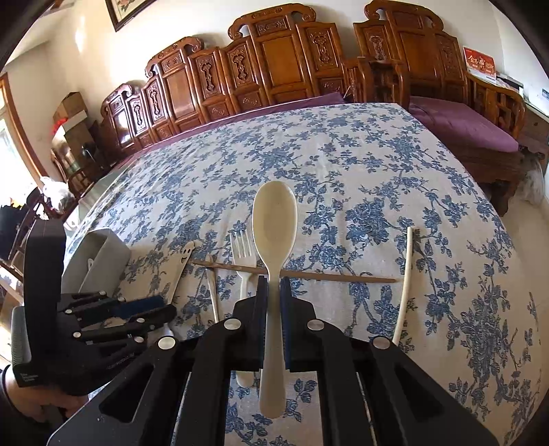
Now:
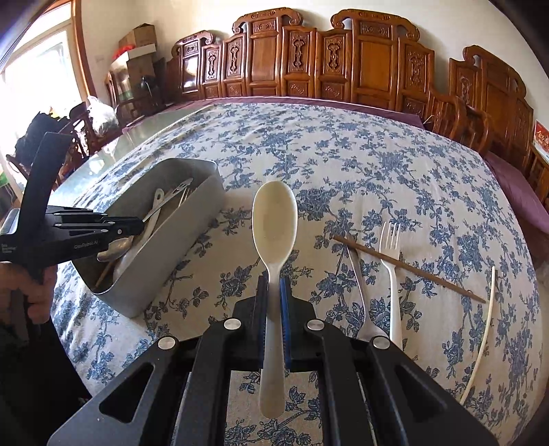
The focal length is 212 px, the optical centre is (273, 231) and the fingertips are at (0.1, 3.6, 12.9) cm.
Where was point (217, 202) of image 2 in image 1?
[120, 259]
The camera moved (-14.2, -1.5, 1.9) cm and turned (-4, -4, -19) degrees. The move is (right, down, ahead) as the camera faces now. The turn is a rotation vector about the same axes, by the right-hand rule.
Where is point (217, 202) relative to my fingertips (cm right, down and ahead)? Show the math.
Same point in image 1: (120, 259)
Lens distortion: too large to triangulate
Depth ≈ 25.6 cm
Right of the camera ≈ -7.0 cm
Down from the camera ≈ -3.6 cm
From the fingertips = (right, down, depth) − fingertips = (-7.0, -3.6, 25.6) − (0.1, 3.6, 12.9) = (-7.1, -7.2, 12.7) cm
Is that point where the fingertips would close? no
